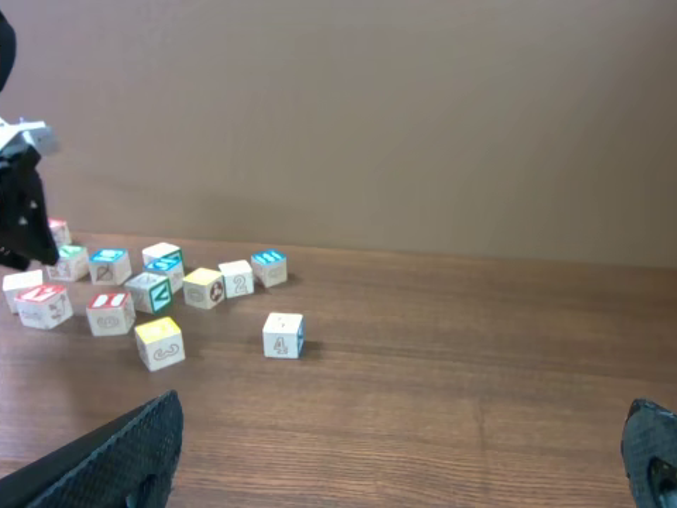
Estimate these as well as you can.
The side-to-side move that centers the gripper on the yellow block @ (161, 329) is 20.8 cm to the left.
The forward offset of the yellow block @ (161, 329) from the gripper's fingertips along the tool axis is 25.2 cm.
